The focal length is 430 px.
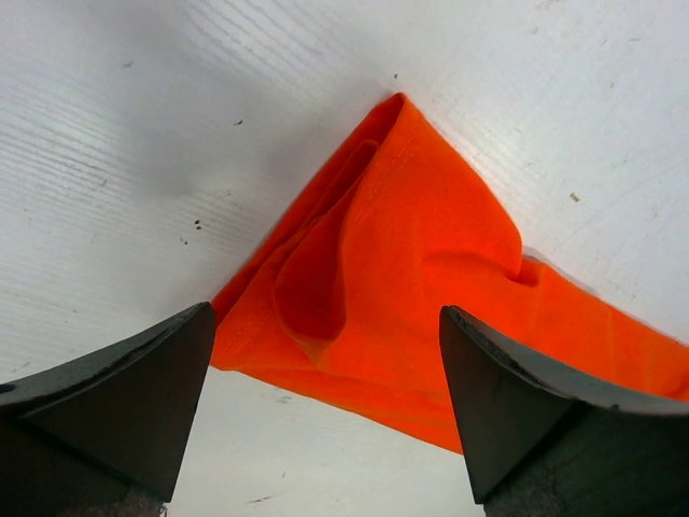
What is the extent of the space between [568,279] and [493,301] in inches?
3.08

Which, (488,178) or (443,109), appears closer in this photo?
(443,109)

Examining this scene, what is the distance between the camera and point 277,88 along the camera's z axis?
0.182 meters

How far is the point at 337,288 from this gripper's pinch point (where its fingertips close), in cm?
7.9

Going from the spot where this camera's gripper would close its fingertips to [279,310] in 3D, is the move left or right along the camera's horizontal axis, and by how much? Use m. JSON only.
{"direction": "left", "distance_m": 0.028}

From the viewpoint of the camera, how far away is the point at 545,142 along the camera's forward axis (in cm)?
24.4

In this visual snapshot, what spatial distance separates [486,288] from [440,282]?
0.037 meters

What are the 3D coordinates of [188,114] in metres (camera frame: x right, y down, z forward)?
(-0.064, -0.062, 0.175)

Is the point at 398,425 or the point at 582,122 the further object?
the point at 398,425

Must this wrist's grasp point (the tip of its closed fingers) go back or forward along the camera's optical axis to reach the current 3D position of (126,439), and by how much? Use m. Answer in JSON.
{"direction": "back", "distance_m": 0.060}

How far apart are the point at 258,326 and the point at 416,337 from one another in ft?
0.327

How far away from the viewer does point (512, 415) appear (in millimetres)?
86

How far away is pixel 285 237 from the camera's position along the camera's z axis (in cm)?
21.5

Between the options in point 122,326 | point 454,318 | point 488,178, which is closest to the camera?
point 454,318

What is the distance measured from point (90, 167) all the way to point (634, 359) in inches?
17.68

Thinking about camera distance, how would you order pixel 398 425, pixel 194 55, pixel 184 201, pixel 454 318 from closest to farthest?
pixel 454 318 → pixel 194 55 → pixel 184 201 → pixel 398 425

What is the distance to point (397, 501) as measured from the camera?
39.6 cm

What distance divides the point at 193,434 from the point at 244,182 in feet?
0.550

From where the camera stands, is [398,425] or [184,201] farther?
[398,425]

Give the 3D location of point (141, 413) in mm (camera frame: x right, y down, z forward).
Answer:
(-46, 34, 96)

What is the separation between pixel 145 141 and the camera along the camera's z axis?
0.573 ft

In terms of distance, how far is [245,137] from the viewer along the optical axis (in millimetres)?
187

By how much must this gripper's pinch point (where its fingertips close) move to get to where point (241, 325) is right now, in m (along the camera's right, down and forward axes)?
(-0.047, 0.015, 0.070)

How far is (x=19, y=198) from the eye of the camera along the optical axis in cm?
16.9

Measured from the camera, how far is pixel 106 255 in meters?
0.192

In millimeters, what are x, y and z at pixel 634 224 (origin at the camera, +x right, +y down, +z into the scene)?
(216, -29, 309)

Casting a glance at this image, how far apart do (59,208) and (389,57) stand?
0.157m
